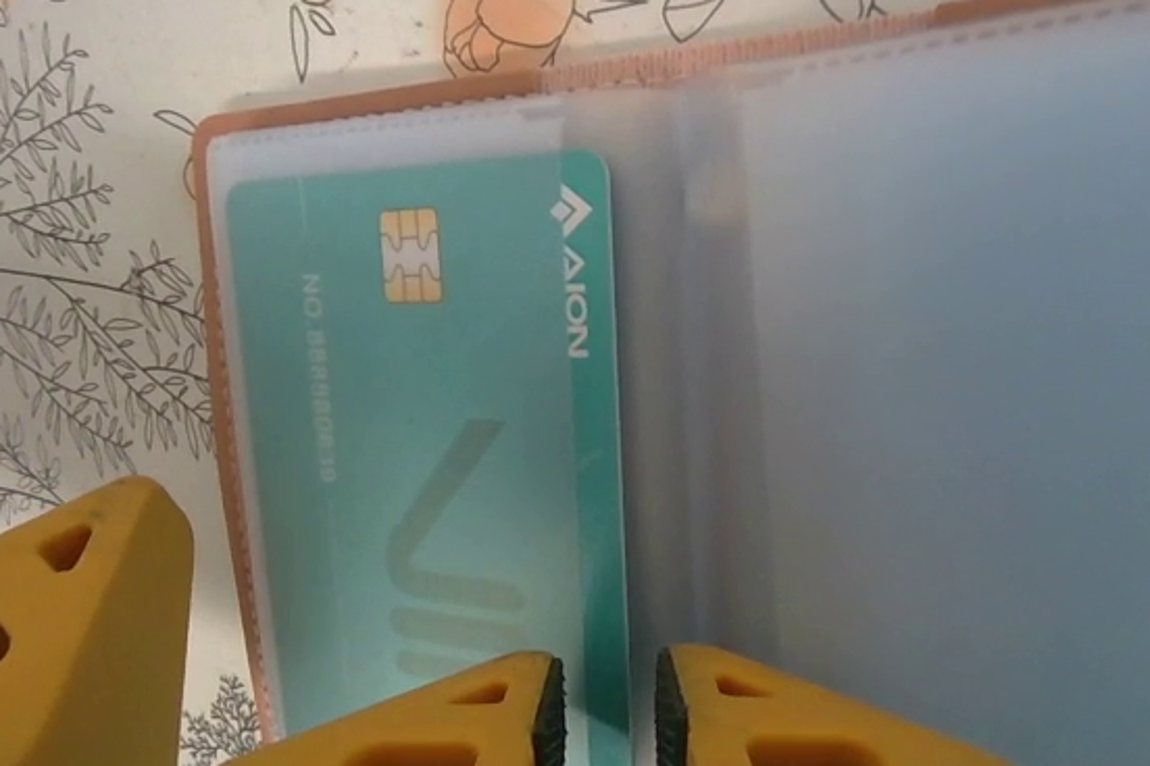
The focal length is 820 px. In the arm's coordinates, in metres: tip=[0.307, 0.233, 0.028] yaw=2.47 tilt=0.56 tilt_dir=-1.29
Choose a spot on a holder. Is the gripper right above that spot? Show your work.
Holder: pixel (355, 96)
Going straight down, the gripper lands at: (623, 676)
Offset right in the image ≈ -0.045 m
Offset up in the image ≈ 0.071 m
Image right, in the arm's axes = (cos(yaw), sin(yaw)) = (cos(2.47), sin(2.47)) = (-0.783, 0.622)
Image up, in the arm's axes = (-sin(yaw), cos(yaw)) = (-0.622, -0.783)
Move = offset right × image right + offset up × image up = -0.045 × (-0.783, 0.622) + 0.071 × (-0.622, -0.783) = (-0.009, -0.084) m
Target = tip + move = (0.307, 0.233) + (-0.009, -0.084) = (0.298, 0.149) m
Length of the move = √((-0.009)² + (-0.084)²) = 0.084 m
Lined up (within 0.02 m)? 0.084 ≥ 0.02, so no
